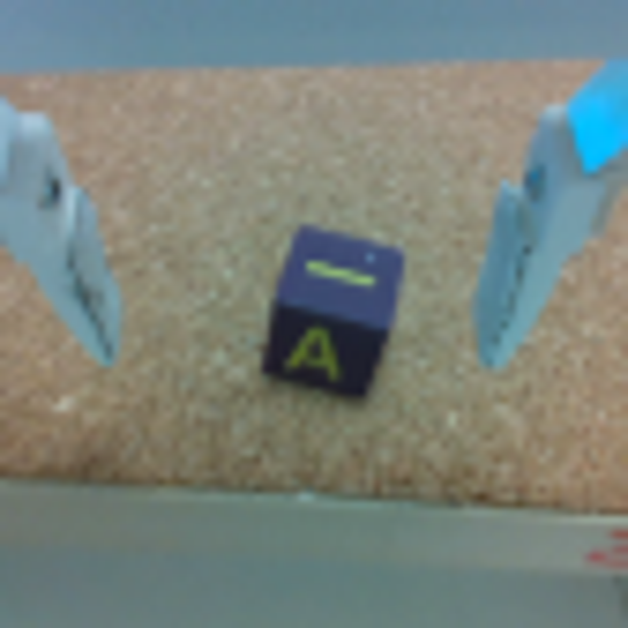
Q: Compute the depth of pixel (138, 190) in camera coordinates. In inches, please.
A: 11.5 inches
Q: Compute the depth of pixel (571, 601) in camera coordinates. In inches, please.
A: 13.3 inches
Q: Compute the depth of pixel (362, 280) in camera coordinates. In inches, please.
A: 9.2 inches
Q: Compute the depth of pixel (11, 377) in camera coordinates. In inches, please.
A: 9.1 inches
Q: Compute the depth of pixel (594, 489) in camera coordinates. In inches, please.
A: 9.5 inches
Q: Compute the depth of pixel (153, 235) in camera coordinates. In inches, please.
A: 11.0 inches
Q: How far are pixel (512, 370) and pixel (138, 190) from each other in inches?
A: 5.9 inches
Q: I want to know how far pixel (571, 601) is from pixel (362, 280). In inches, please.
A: 7.6 inches
